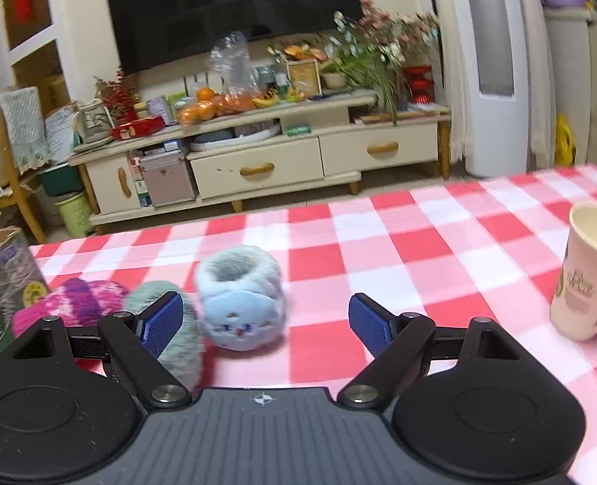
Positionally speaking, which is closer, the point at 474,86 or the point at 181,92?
the point at 474,86

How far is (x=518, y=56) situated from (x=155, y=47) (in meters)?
1.56

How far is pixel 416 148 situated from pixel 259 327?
1279mm

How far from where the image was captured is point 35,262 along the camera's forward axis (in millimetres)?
242

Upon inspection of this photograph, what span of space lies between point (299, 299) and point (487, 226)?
8.73 inches

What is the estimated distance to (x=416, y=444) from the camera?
4.5 centimetres

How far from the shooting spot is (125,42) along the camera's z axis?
1.15 m

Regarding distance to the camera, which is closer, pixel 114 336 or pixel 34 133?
pixel 114 336

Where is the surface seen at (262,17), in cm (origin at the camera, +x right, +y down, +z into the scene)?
(-13.6, -96.5, 117.4)

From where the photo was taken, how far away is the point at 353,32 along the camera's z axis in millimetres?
1217

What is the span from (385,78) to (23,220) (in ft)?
7.05

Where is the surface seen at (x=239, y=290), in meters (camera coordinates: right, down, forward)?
(-0.037, 0.031, 0.209)

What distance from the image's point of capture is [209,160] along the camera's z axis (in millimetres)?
1242

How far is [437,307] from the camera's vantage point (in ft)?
0.80

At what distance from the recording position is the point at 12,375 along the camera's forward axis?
0.04 m

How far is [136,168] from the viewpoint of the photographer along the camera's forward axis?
1251 millimetres

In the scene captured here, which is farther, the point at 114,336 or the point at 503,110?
the point at 503,110

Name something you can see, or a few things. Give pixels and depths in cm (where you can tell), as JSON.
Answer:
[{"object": "paper cup", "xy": [591, 278]}, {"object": "TV cabinet", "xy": [267, 159], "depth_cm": 126.2}, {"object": "cloth", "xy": [418, 256], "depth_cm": 30.3}, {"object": "blue slipper", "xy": [241, 313], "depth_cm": 20.7}]
